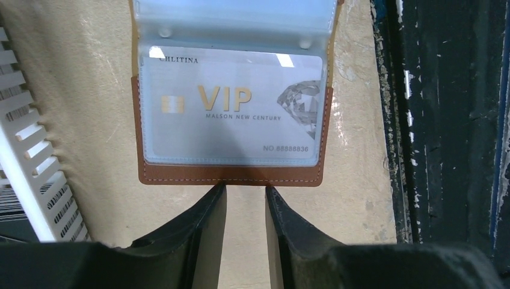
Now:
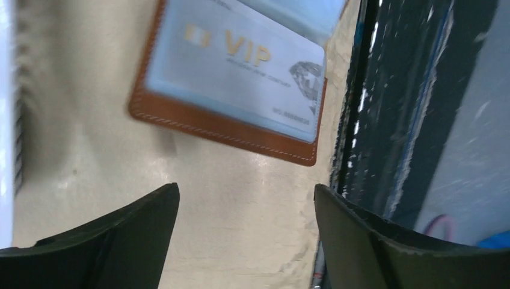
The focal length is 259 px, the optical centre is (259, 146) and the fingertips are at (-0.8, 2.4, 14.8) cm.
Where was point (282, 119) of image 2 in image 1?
[276, 154]
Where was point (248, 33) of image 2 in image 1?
[222, 80]
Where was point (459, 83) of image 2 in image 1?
out of view
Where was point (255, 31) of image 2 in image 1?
[229, 73]
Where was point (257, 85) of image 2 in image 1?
[242, 130]
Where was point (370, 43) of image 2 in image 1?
[398, 11]
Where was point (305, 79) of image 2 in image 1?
[299, 103]
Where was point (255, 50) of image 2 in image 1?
[234, 95]
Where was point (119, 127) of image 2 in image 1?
[146, 185]
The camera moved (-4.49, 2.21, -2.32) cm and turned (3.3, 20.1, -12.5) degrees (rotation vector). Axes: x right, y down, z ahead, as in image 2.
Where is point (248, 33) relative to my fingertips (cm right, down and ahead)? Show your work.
Match in image 1: (222, 80)
Lens distortion: small
Corrected for the turn = (222, 80) rotated by (-3.3, -20.1, 12.5) degrees = (138, 72)
Shift in x = 138 - 248 = -110 px
Pixels from centre = 138 - 259 = -121 px
Depth = (focal length * move right - pixels from centre * move ahead) / shift = (259 * (-4.49) - (-121) * (-2.32)) / (-110) = (-1162.91 - 280.72) / (-110) = -1443.63 / (-110) = 13.1 cm
Right of the camera = (x - centre x) * depth / focal length = (248 - 259) * 13.1 / 259 = -0.6 cm
Down from the camera = (y - centre y) * depth / focal length = (33 - 146) * 13.1 / 259 = -5.7 cm
Offset = (right, down, depth) - fingertips = (-0.6, -5.7, 13.1) - (-0.8, 2.4, 14.8) = (0.2, -8.1, -1.7) cm
Between the fingers? no
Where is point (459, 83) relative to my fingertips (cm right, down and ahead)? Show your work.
Match in image 1: out of view, so can't triangulate
Depth: about 22.4 cm
Right of the camera: about 17.6 cm
Down from the camera: about -5.5 cm
Offset = (right, down, depth) - fingertips = (17.6, -5.5, 22.4) - (-0.8, 2.4, 14.8) = (18.4, -7.9, 7.6) cm
Between the fingers? no
